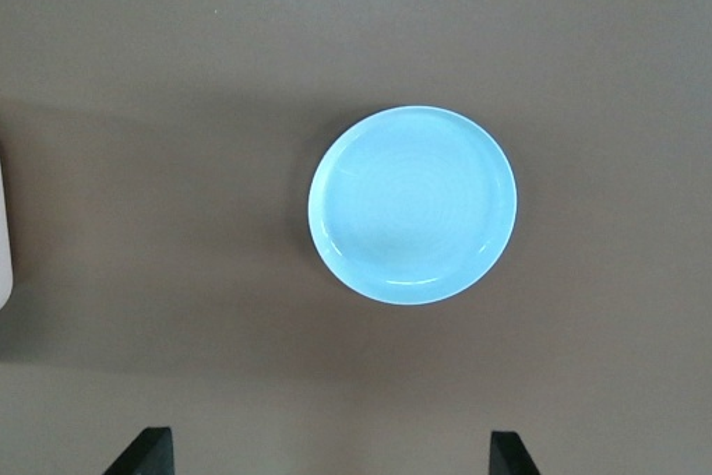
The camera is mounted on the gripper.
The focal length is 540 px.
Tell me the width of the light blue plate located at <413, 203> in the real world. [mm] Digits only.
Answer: 186
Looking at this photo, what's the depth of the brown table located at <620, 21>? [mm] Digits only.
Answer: 442
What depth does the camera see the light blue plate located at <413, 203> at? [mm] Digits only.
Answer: 491
